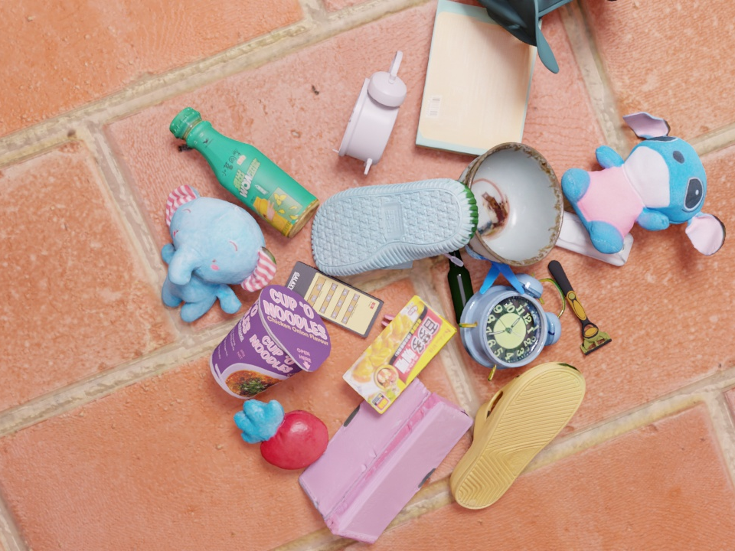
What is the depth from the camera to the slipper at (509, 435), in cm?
97.3
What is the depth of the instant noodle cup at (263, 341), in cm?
92.3
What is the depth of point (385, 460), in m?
0.94
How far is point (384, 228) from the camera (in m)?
0.88
